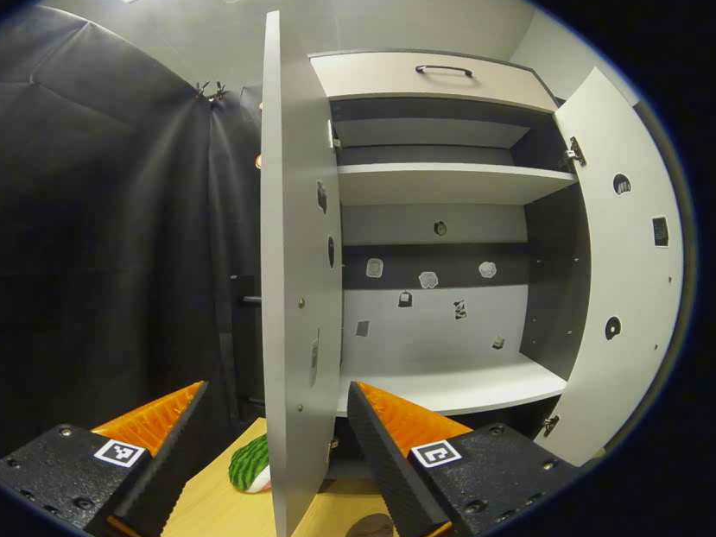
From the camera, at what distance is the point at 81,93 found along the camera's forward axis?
0.282 m

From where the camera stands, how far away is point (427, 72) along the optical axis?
1.209 ft

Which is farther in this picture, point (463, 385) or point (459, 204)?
point (459, 204)

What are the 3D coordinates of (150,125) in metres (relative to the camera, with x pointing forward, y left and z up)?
(0.569, 0.604, 0.523)

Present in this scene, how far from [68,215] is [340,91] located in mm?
632

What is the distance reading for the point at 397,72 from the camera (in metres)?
0.373

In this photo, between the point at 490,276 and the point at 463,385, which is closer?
the point at 463,385

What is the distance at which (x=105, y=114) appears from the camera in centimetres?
39.0

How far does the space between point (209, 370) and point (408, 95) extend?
934mm

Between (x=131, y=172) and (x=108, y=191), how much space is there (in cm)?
11.1

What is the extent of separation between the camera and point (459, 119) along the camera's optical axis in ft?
1.484

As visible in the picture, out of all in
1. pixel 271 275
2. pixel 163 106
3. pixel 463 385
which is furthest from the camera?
pixel 163 106

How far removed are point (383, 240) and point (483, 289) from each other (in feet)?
0.928

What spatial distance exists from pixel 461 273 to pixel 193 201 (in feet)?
2.591

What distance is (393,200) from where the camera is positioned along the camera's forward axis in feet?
1.917

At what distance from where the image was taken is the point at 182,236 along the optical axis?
2.274 feet

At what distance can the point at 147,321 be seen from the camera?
0.549 metres

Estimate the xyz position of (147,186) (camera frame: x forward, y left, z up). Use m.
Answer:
(0.580, 0.577, 0.271)

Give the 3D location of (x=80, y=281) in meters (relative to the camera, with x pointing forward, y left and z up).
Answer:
(0.367, 0.581, -0.037)

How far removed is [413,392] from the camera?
17.67 inches

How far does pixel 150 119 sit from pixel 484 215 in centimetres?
101.1

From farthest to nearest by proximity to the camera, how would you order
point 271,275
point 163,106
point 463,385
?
point 163,106
point 463,385
point 271,275

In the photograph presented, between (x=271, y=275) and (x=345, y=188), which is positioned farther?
(x=345, y=188)
